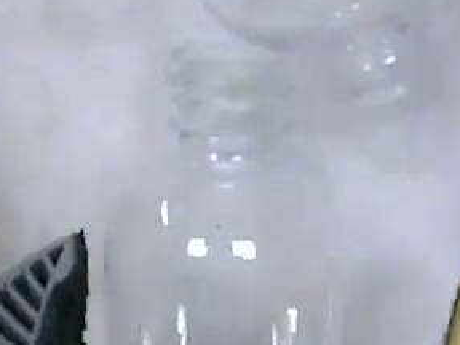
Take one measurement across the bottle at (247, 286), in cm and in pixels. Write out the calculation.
True size ≈ 5.1 cm
Edge pixels: (106, 286), (339, 286)
Apparent size = 339 − 106 = 233 px
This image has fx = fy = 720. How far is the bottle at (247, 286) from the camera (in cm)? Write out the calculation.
Distance from the camera = focal length × true size ÷ apparent size = 720 × 5.1 ÷ 233 = 15.8 cm
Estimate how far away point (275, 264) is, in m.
0.15
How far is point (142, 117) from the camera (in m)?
0.15
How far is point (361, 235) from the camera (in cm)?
15.0
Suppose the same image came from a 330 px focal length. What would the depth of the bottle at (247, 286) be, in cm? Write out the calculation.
Distance from the camera = focal length × true size ÷ apparent size = 330 × 5.1 ÷ 233 = 7.2 cm
